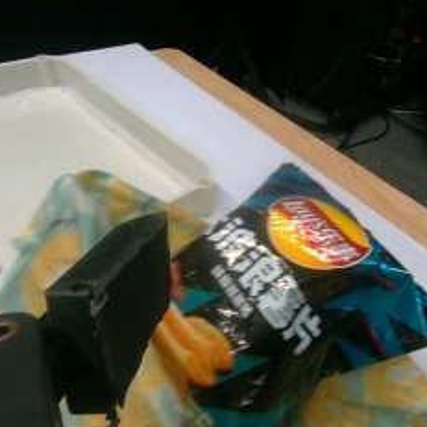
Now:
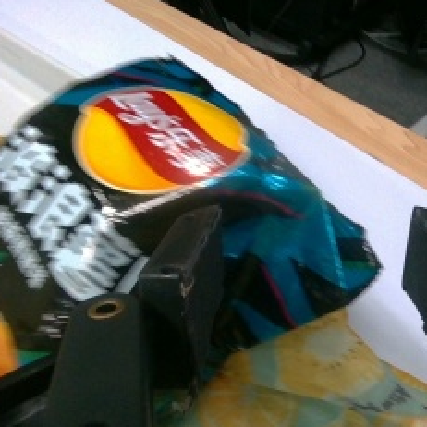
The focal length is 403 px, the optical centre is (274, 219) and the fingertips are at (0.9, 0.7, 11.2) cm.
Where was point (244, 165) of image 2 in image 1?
[369, 256]
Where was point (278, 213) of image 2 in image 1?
[382, 286]
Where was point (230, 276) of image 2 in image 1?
[342, 322]
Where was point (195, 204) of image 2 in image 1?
[337, 276]
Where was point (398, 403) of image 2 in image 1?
out of view
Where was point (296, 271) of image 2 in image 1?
[391, 323]
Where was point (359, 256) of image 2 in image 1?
out of view
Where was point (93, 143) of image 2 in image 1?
[279, 233]
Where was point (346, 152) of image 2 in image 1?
[394, 233]
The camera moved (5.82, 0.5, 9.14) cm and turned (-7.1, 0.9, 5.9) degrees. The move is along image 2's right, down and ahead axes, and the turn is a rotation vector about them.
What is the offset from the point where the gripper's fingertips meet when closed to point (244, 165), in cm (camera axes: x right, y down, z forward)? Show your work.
In image 1: (369, 256)
Lens distortion: small
Without the rotation = (369, 256) rotated by (7.1, -0.9, -5.9) degrees = (363, 196)
Shift in x = 363 - 244 = 119 px
Pixels from centre = 363 - 274 = 89 px
Depth = (focal length · move right - pixels from centre · move ahead) / shift = (403 · 5.82 - 89 · 9.14) / 119 = (2345.46 - 813.46) / 119 = 1532 / 119 = 12.9 cm
Right of the camera = (x - centre x) · depth / focal length = (244 - 274) · 12.9 / 403 = -1.0 cm
Down from the camera = (y - centre y) · depth / focal length = (165 - 219) · 12.9 / 403 = -1.7 cm
Offset = (right, down, depth) - fingertips = (-1.0, -1.7, 12.9) - (0.9, 0.7, 11.2) = (-1.9, -2.4, 1.7) cm
Would the fingertips close on that exact spot? no
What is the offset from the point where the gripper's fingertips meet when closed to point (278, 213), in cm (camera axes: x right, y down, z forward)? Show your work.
In image 1: (382, 286)
Lens distortion: small
Without the rotation = (382, 286) rotated by (7.1, -0.9, -5.9) degrees = (378, 224)
Shift in x = 378 - 278 = 100 px
Pixels from centre = 378 - 274 = 104 px
Depth = (focal length · move right - pixels from centre · move ahead) / shift = (403 · 5.82 - 104 · 9.14) / 100 = (2345.46 - 950.56) / 100 = 1394.9 / 100 = 13.9 cm
Right of the camera = (x - centre x) · depth / focal length = (278 - 274) · 13.9 / 403 = 0.1 cm
Down from the camera = (y - centre y) · depth / focal length = (213 - 219) · 13.9 / 403 = -0.2 cm
Offset = (right, down, depth) - fingertips = (0.1, -0.2, 13.9) - (0.9, 0.7, 11.2) = (-0.8, -0.9, 2.7) cm
Would the fingertips close on that exact spot? no
